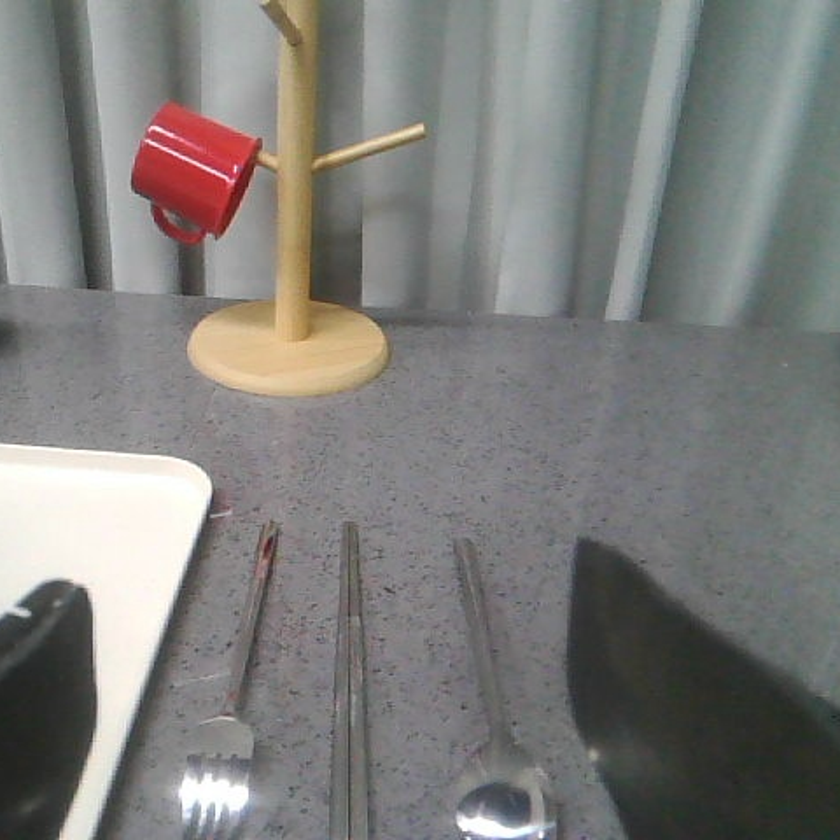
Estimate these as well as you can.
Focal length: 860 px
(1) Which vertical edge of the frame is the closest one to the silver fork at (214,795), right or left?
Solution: Left.
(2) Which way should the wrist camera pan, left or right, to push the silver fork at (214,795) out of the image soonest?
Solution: Right.
